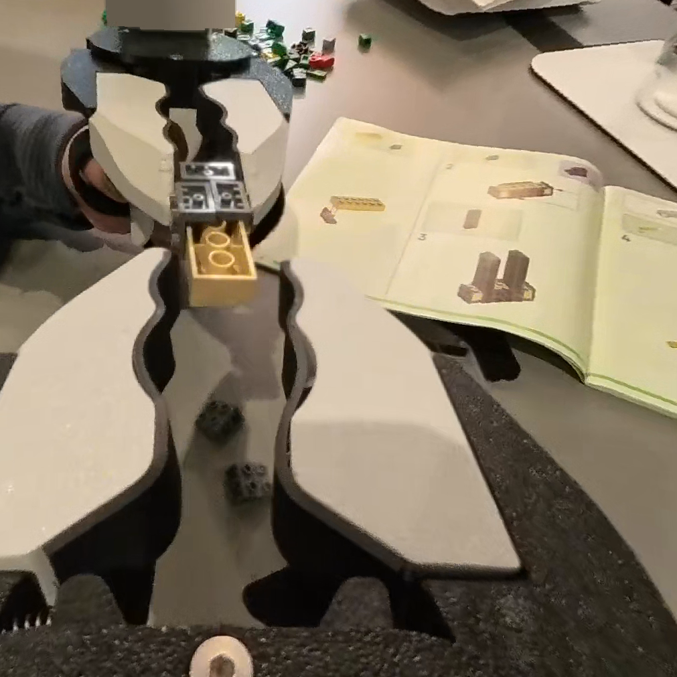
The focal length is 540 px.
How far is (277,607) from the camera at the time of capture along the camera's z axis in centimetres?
21.5

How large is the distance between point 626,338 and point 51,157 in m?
0.315

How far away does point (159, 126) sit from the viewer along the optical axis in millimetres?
167

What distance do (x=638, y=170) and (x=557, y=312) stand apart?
0.191 m

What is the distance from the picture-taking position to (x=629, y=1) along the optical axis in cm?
62.8

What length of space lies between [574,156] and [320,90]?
0.652 ft

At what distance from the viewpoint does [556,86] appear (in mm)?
488

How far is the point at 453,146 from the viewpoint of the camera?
16.35 inches

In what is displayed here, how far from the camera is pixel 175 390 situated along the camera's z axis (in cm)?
25.9

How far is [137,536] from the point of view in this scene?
70 mm

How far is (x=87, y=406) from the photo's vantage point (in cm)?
7.7

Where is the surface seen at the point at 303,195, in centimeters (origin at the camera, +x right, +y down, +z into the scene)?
(-2.7, -9.7, 36.2)

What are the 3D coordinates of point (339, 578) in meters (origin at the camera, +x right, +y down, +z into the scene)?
(-0.001, 0.031, 0.075)

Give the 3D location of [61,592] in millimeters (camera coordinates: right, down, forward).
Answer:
(-30, 28, 56)

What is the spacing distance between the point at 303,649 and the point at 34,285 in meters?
0.284

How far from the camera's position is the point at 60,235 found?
0.968 ft

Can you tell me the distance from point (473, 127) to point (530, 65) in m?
0.128
